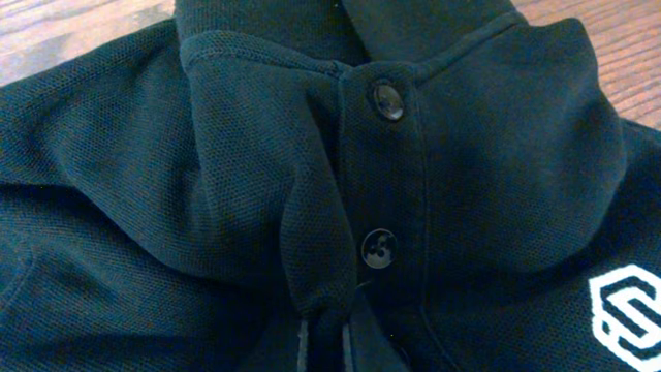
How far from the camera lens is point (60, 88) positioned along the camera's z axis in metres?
0.10

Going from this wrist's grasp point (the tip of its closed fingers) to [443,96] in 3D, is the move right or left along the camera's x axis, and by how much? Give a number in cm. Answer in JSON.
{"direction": "right", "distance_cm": 4.2}

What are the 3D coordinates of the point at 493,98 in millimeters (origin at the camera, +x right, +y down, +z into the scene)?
(61, -31, 122)

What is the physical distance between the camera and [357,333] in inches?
2.58

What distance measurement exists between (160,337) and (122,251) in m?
0.03

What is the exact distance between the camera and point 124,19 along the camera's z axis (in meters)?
0.22

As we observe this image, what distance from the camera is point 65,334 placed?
9.2 centimetres

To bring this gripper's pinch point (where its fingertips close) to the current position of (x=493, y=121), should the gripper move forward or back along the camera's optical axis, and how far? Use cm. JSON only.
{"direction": "forward", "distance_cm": 2.5}

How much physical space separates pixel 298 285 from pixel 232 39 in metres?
0.07

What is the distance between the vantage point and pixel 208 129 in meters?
0.09

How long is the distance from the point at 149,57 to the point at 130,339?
9.0 centimetres

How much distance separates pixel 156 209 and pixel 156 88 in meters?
0.04

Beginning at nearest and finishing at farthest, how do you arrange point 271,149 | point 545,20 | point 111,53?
point 271,149 < point 111,53 < point 545,20

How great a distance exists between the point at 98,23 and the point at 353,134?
21.8 cm

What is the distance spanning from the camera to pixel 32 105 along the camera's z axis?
101 millimetres

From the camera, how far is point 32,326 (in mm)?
91

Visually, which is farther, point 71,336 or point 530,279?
point 530,279

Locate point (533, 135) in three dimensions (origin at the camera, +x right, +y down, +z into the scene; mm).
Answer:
(74, -17, 119)

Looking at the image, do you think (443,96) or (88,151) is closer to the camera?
(88,151)

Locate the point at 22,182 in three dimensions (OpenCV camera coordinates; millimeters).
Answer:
(-93, -1, 101)

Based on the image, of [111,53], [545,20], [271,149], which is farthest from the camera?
[545,20]

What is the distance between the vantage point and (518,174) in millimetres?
116

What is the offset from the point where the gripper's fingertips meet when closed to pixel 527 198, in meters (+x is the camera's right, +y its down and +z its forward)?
(0.069, -0.030, 0.019)

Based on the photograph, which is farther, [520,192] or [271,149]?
[520,192]

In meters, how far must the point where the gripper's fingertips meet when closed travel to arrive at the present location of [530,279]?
0.07

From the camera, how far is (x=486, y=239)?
0.11m

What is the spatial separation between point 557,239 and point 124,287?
13.5 centimetres
